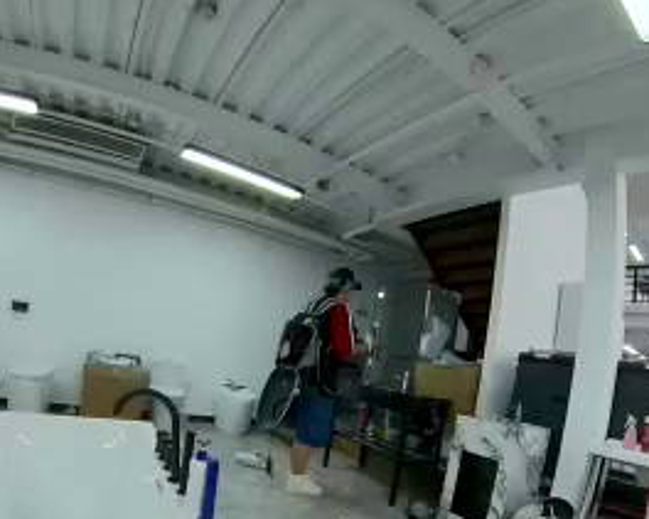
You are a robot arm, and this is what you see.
person position in the image = <330, 370>
